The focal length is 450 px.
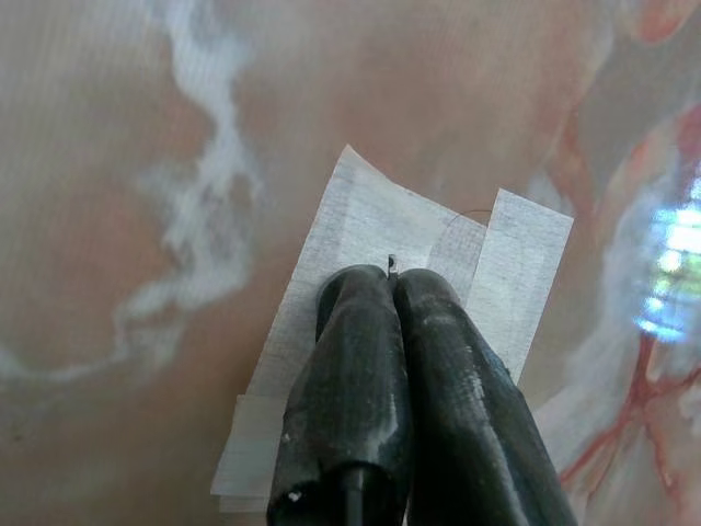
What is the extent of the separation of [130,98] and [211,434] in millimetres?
70

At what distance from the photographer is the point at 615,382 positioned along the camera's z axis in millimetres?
161

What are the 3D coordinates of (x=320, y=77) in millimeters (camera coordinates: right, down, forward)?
(-6, -36, 88)

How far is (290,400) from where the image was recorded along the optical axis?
0.223 ft

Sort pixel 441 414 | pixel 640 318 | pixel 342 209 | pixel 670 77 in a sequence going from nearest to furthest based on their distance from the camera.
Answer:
pixel 441 414 → pixel 342 209 → pixel 670 77 → pixel 640 318

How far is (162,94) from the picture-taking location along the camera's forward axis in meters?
0.08

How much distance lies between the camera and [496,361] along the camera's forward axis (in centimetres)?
6.7

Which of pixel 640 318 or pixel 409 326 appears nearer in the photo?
pixel 409 326

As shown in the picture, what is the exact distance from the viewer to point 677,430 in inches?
7.64

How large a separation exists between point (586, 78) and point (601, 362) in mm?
96

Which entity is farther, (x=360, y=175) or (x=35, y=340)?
(x=360, y=175)

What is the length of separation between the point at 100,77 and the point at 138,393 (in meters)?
0.06

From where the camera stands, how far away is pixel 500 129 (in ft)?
0.36

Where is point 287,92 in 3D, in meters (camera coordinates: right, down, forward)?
(-0.012, -0.032, 0.086)

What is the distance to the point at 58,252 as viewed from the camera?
76mm

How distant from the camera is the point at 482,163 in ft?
0.37

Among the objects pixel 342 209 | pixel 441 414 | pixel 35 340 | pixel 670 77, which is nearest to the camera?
pixel 441 414

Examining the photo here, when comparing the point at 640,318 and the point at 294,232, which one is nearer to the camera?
the point at 294,232

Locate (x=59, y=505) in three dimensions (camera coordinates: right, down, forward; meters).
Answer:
(-0.057, 0.049, 0.086)

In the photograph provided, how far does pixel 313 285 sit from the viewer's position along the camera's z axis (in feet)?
0.32

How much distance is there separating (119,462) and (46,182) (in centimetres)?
5.7

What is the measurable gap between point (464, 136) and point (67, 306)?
0.09 meters

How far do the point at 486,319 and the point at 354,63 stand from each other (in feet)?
0.25
